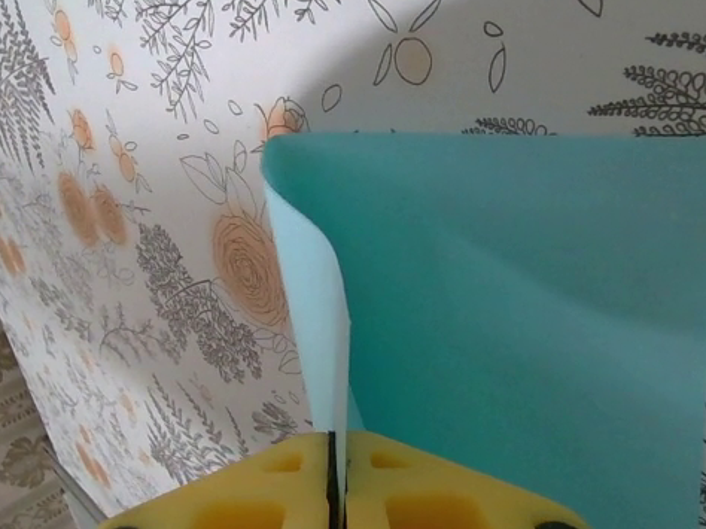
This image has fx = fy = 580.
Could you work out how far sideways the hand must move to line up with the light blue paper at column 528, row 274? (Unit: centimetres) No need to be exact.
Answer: right 4 cm
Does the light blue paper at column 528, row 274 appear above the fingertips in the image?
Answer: yes
